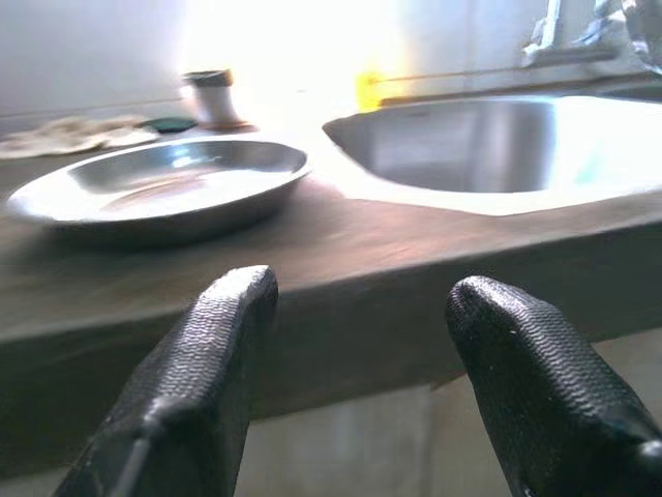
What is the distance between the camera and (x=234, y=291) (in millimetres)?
81

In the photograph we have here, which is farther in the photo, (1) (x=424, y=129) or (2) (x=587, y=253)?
(1) (x=424, y=129)

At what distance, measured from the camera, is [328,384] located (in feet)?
0.719

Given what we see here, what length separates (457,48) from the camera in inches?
28.45

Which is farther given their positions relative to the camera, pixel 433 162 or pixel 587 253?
pixel 433 162

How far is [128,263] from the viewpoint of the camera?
21.3 cm

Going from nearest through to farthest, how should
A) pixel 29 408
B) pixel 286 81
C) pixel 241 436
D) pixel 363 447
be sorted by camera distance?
pixel 241 436 < pixel 29 408 < pixel 363 447 < pixel 286 81

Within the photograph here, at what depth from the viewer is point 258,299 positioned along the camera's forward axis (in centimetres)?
8.4

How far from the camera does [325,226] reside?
0.800 feet

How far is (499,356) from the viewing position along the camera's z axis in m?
0.079

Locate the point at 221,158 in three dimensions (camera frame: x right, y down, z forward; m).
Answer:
(-0.094, -0.071, 0.344)

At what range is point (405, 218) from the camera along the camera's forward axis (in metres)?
0.246

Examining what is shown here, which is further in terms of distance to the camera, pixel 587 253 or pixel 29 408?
pixel 587 253

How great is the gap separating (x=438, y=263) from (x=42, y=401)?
18.9 cm

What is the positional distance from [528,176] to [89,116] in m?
0.713

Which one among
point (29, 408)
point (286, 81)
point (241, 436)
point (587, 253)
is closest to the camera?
point (241, 436)

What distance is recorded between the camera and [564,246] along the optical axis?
0.702 feet

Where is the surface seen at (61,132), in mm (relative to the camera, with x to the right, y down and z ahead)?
(-387, -160, 585)

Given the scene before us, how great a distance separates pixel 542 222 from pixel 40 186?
0.986 feet

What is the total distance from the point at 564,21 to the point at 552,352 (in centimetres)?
88.1

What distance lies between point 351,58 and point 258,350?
0.632 metres

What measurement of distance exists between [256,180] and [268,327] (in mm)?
238

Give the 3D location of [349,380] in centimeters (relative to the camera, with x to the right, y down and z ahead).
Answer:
(0.7, 7.2, 22.2)
